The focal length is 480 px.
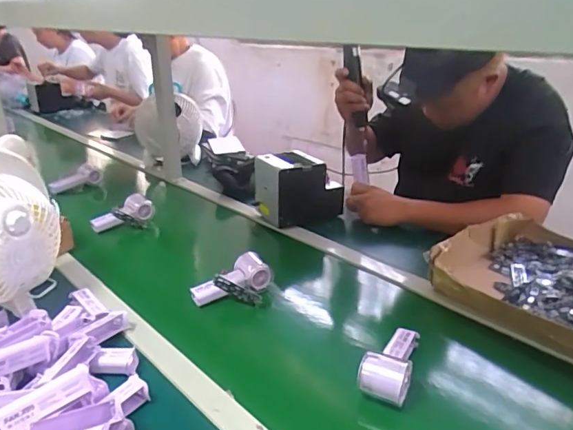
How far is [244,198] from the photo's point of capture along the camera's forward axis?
1259 mm

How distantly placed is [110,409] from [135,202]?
0.689m

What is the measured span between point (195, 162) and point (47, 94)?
1493mm

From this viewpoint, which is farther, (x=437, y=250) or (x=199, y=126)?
(x=199, y=126)

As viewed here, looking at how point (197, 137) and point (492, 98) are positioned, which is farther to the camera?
point (197, 137)

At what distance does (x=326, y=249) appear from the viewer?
104.6 centimetres

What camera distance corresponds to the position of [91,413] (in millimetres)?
540

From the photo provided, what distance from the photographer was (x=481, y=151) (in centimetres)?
115.6

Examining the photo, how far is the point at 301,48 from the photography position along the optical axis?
269.9 centimetres

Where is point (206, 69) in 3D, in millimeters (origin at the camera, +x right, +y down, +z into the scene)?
(-323, -584, 1937)

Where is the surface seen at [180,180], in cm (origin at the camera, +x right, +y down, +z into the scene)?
(-31.2, -10.1, 141.5)

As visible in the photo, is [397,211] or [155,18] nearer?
[155,18]

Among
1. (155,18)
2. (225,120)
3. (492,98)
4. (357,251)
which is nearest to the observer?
(155,18)

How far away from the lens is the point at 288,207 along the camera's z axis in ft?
3.614

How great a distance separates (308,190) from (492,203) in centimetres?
39.8

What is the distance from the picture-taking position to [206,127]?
6.346 feet

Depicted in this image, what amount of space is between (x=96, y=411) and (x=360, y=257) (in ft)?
1.992

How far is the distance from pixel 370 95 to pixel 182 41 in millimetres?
1088

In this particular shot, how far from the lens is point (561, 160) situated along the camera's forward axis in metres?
1.046

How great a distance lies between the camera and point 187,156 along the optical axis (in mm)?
1537

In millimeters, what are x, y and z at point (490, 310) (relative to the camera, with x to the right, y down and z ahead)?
(326, 152, 764)

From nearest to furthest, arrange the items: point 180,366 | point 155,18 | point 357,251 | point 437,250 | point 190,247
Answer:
1. point 155,18
2. point 180,366
3. point 437,250
4. point 357,251
5. point 190,247

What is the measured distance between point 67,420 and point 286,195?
26.81 inches
